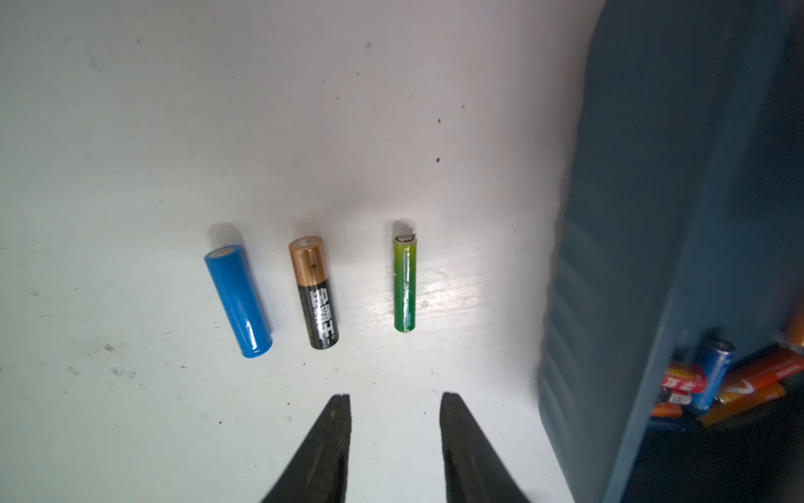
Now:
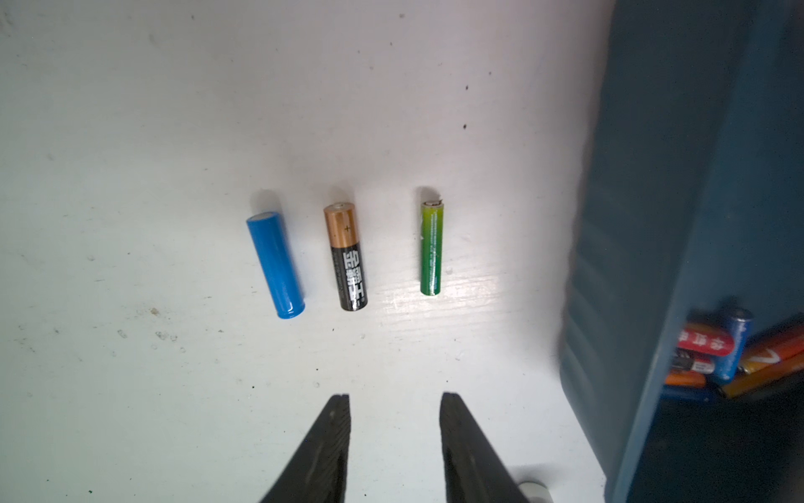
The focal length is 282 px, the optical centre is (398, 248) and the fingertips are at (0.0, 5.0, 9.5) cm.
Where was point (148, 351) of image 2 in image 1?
[103, 389]
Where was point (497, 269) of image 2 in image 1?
[473, 302]
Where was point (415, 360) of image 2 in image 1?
[391, 393]
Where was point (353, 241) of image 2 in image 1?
[321, 278]
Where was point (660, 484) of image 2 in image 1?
out of view
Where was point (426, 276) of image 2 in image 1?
[399, 312]
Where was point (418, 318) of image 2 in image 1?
[394, 351]
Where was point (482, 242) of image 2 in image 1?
[458, 275]
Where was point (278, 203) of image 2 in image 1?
[239, 236]
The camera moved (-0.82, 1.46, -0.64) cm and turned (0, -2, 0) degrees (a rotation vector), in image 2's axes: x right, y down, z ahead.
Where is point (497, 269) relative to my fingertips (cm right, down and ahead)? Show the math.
Same point in image 1: (473, 302)
Lens distortion: small, but non-square pixels can throw off triangulation
Depth ≈ 14.1 cm
Right of the camera = (x - centre x) × depth / focal length = (497 - 398) × 14.1 / 282 = 4.9 cm
Down from the camera = (y - centre y) × depth / focal length = (269 - 248) × 14.1 / 282 = 1.0 cm
From the fingertips = (right, down, depth) - fingertips = (4.9, 1.0, 14.1) - (0.0, 5.0, 9.5) = (4.9, -4.0, 4.6) cm
Between the fingers? no
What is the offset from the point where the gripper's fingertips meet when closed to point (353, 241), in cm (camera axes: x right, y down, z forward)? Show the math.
Same point in image 1: (321, 278)
Lens distortion: small
Corrected for the turn = (321, 278) rotated by (0, 2, 0) degrees = (331, 278)
Disparity in y = 278 - 241 = 37 px
Pixels from centre = 278 - 248 = 30 px
Depth = (focal length × move down - pixels from centre × move ahead) / disparity = (282 × 1.46 - 30 × (-0.64)) / 37 = (411.72 - (-19.2)) / 37 = 430.92 / 37 = 11.6 cm
Right of the camera = (x - centre x) × depth / focal length = (353 - 398) × 11.6 / 282 = -1.9 cm
Down from the camera = (y - centre y) × depth / focal length = (241 - 248) × 11.6 / 282 = -0.3 cm
From the fingertips = (right, down, depth) - fingertips = (-1.9, -0.3, 11.6) - (0.0, 5.0, 9.5) = (-1.9, -5.3, 2.1) cm
Between the fingers? no
